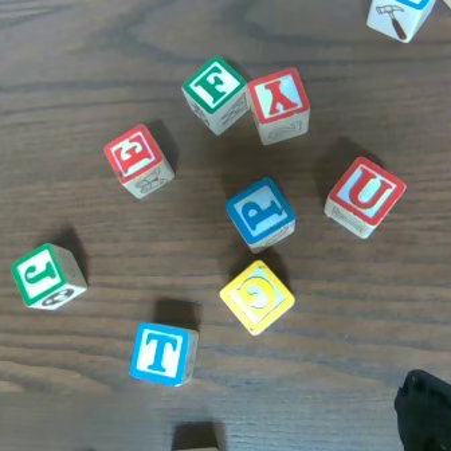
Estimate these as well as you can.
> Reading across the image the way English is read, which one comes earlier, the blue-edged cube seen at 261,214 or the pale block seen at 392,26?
The blue-edged cube.
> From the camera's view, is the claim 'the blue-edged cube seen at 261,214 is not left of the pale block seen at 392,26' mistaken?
Yes.
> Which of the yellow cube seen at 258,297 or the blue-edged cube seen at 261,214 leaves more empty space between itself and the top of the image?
The yellow cube.
